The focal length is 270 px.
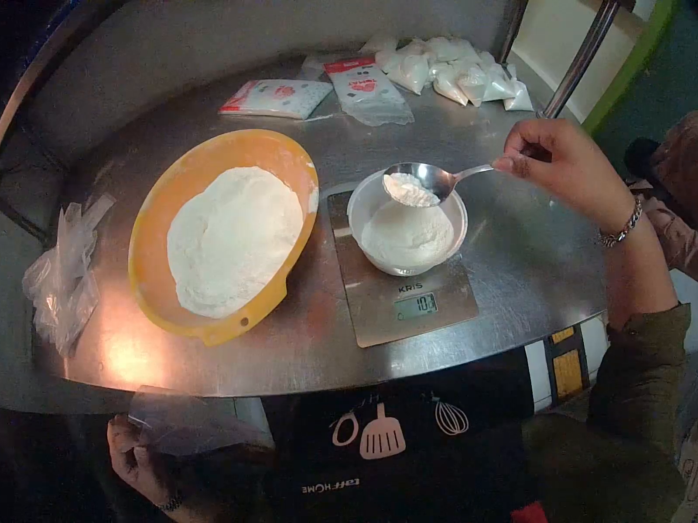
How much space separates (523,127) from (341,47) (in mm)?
542

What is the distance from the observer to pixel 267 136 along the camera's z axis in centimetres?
26.5

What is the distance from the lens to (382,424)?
0.843 feet

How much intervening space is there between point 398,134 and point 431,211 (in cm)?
18.6

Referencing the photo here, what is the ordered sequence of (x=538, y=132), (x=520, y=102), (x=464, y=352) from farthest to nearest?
1. (x=520, y=102)
2. (x=464, y=352)
3. (x=538, y=132)

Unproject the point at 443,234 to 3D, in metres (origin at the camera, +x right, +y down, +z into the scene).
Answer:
(0.098, -0.028, 0.267)

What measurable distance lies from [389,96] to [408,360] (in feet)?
1.391

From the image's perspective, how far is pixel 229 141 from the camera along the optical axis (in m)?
0.273

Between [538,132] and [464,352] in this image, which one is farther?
[464,352]

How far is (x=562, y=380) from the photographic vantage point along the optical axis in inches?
36.43

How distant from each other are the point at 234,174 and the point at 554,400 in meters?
1.533

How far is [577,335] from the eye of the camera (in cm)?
104.9

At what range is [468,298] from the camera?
0.917 feet

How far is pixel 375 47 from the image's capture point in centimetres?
47.8

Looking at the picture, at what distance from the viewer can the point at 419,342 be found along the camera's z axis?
0.277 metres

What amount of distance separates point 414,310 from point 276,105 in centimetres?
42.0

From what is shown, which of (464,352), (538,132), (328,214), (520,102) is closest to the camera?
(538,132)

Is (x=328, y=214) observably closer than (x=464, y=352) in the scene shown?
No

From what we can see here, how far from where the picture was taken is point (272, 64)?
47.8 cm

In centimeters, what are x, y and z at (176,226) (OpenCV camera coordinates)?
(-22.2, -4.6, 29.0)

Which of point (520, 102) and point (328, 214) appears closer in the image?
point (328, 214)

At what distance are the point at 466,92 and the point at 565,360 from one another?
1.338 meters

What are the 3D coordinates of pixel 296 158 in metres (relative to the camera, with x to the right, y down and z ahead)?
(-0.055, -0.104, 0.256)
